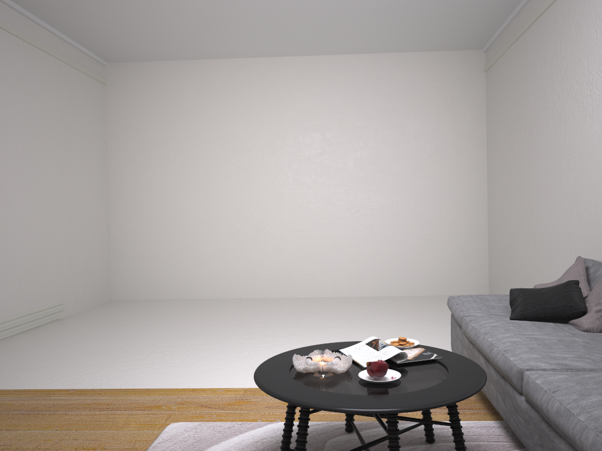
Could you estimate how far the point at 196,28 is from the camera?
5820 mm

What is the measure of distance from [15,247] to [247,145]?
303 centimetres

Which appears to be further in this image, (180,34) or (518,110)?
(180,34)

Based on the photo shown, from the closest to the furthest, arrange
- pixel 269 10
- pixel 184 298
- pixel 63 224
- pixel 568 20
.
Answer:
pixel 568 20 → pixel 269 10 → pixel 63 224 → pixel 184 298

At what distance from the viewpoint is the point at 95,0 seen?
5.02 m

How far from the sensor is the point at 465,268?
6.87 m

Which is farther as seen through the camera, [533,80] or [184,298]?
[184,298]

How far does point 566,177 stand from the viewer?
173 inches

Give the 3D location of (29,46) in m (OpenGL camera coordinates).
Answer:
(-3.00, 1.84, -5.35)

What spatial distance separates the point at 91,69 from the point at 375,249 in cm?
434

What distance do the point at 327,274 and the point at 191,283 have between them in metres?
1.84

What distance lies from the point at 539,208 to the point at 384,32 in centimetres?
271

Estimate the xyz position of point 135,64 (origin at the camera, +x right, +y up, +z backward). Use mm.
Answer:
(-2508, 2179, -7006)

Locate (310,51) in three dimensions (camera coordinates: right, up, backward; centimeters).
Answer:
(-15, 226, -674)

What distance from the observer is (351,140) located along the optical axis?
22.6ft

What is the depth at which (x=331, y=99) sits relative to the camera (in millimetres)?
6900

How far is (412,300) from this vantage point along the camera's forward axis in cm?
651

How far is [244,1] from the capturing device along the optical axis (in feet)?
16.8

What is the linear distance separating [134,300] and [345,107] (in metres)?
3.81

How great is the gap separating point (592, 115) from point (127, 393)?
380 centimetres

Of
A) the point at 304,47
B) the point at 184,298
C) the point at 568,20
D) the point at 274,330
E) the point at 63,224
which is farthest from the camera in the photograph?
the point at 184,298

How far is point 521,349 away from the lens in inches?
95.3
